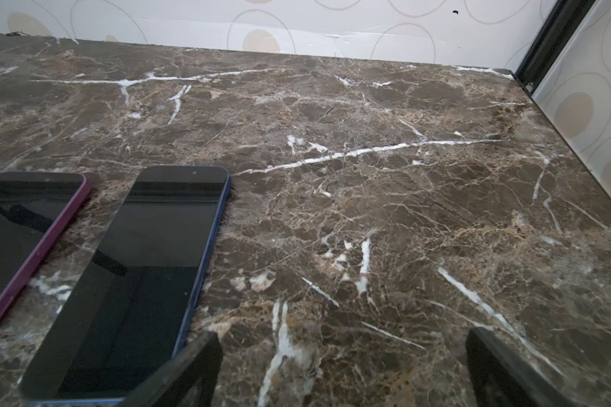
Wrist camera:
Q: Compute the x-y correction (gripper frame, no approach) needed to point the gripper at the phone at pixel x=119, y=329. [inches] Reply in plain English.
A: Shift 4.9 in to the left and 1.4 in down.
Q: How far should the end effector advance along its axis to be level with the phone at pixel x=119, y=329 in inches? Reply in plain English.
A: Still 1.4 in.
